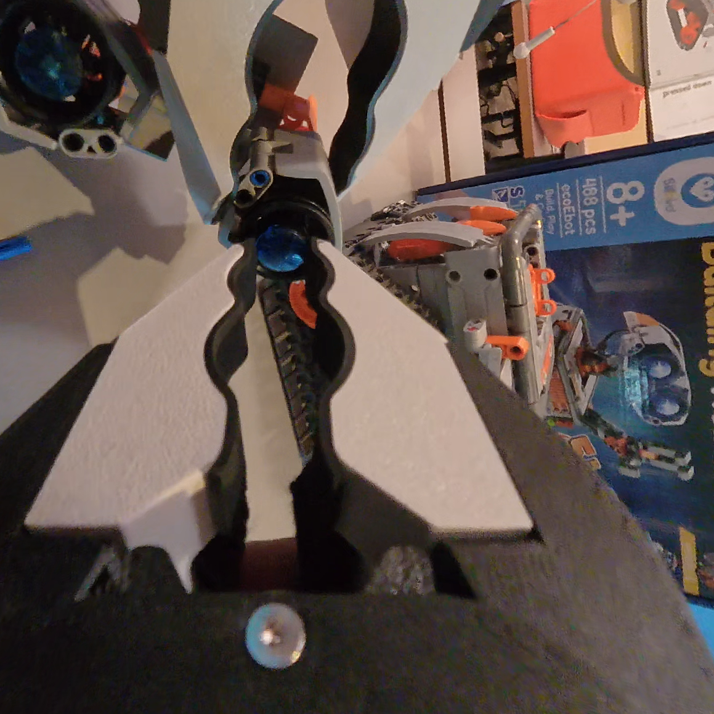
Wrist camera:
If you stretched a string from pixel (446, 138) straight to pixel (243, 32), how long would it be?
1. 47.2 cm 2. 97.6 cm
1
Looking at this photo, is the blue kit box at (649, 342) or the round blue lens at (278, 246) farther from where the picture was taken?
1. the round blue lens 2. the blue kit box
2
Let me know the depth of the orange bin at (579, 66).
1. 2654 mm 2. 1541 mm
2
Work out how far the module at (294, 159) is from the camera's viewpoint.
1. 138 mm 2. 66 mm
1
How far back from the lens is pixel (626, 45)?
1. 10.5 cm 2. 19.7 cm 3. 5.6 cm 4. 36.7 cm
4
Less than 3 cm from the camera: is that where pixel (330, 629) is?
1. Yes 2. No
2
